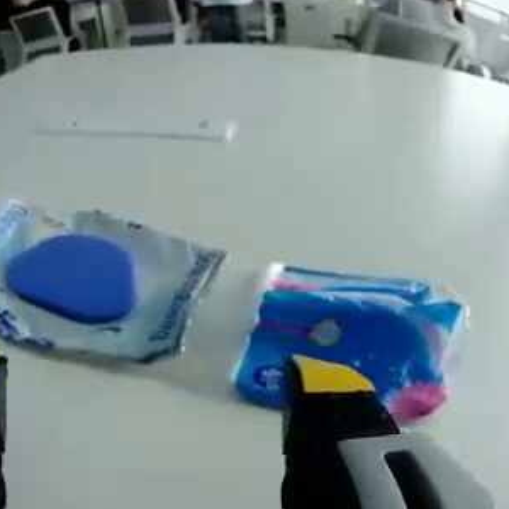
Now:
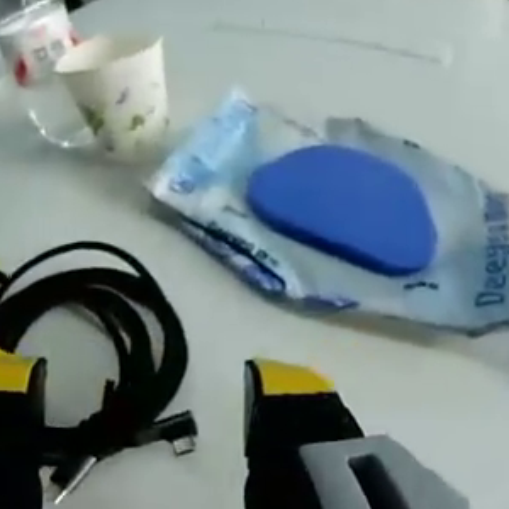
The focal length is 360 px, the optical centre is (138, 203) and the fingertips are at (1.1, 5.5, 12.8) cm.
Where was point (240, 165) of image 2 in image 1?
[6, 254]
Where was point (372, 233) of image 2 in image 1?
[81, 295]
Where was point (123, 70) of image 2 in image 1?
out of view
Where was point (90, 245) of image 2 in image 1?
out of view
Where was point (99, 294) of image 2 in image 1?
out of view
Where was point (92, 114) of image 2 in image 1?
out of view
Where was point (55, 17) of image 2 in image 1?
out of view
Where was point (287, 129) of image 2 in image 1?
[44, 225]
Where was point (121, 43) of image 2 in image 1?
out of view
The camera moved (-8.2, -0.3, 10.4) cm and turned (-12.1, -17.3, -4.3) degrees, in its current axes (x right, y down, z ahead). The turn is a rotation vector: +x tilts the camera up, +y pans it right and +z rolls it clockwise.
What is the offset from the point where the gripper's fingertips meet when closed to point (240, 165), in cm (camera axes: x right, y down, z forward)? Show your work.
Same point in image 1: (6, 254)
Lens distortion: too large to triangulate
Depth ≈ 21.1 cm
Right of the camera = (x - centre x) · depth / focal length = (240 - 138) · 21.1 / 360 = 6.0 cm
Down from the camera = (y - centre y) · depth / focal length = (165 - 203) · 21.1 / 360 = -2.2 cm
Offset = (right, down, depth) - fingertips = (6.0, -2.2, 21.1) - (1.1, 5.5, 12.8) = (4.9, -7.7, 8.3) cm
Between the fingers? no
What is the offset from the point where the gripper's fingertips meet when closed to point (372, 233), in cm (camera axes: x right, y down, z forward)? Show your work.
Same point in image 1: (81, 295)
Lens distortion: too large to triangulate
Depth ≈ 14.9 cm
Right of the camera ≈ 11.4 cm
Down from the camera ≈ 1.5 cm
Offset = (right, down, depth) - fingertips = (11.4, 1.5, 14.9) - (1.1, 5.5, 12.8) = (10.3, -4.0, 2.1) cm
Between the fingers? no
